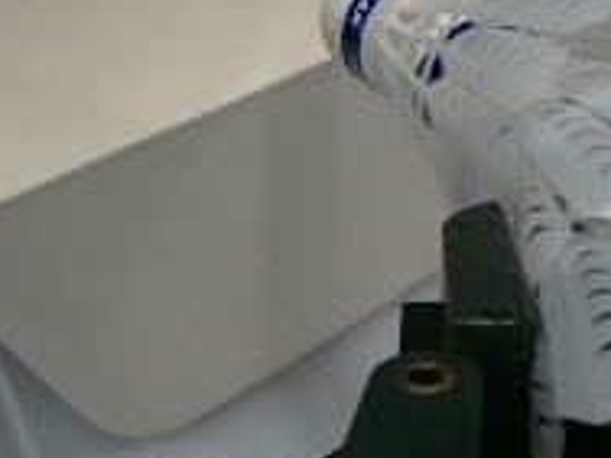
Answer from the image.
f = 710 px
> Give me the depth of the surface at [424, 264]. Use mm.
304 millimeters.
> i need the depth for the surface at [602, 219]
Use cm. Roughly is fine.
8 centimeters.
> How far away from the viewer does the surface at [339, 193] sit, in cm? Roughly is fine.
24 centimeters.
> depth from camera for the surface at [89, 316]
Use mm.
225 millimeters.
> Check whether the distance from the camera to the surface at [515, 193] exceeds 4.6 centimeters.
Yes.
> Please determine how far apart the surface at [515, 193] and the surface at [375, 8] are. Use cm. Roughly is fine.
5 centimeters.
